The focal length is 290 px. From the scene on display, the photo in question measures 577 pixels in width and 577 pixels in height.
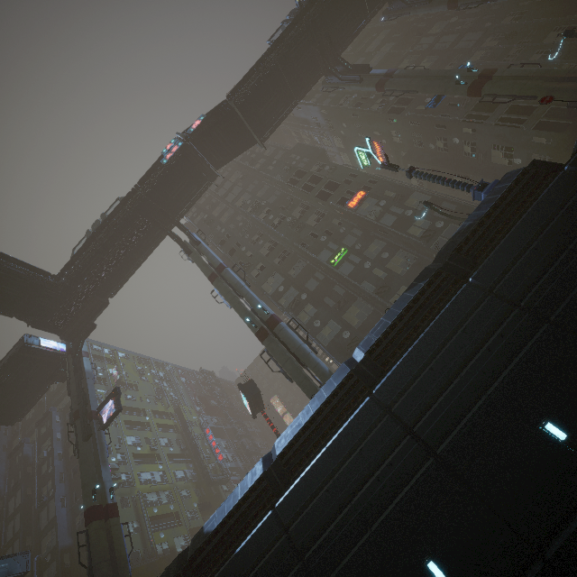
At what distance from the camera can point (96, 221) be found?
31.7 metres

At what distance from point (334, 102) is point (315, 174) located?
42.1 feet

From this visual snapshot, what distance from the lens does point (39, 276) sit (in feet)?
93.1

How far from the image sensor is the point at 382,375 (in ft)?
39.5

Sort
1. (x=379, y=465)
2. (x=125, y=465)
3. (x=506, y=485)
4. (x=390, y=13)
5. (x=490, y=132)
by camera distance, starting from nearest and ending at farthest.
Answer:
1. (x=506, y=485)
2. (x=379, y=465)
3. (x=490, y=132)
4. (x=390, y=13)
5. (x=125, y=465)

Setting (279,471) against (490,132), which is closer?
(279,471)

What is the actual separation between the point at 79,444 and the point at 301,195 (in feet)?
109

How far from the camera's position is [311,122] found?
150ft

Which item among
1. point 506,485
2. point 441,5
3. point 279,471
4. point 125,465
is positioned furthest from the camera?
point 125,465

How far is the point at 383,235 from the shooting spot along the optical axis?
27.9 m

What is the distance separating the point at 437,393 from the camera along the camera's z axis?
10469mm

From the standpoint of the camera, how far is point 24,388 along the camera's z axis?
32406mm

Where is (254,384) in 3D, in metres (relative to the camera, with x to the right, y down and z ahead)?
(-3.13, 8.90, 26.75)

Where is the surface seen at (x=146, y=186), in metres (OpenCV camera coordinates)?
(-14.71, -10.60, 29.89)

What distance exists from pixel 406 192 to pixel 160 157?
25.3 m

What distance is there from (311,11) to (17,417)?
5434 cm

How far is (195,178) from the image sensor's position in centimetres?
3200

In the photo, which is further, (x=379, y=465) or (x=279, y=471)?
(x=279, y=471)

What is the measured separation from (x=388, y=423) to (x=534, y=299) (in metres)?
6.83

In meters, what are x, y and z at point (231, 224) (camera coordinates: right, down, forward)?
(-8.37, -9.29, 42.19)

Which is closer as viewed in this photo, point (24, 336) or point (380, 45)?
point (24, 336)

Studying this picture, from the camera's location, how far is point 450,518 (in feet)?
29.5

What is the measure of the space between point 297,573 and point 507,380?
987cm
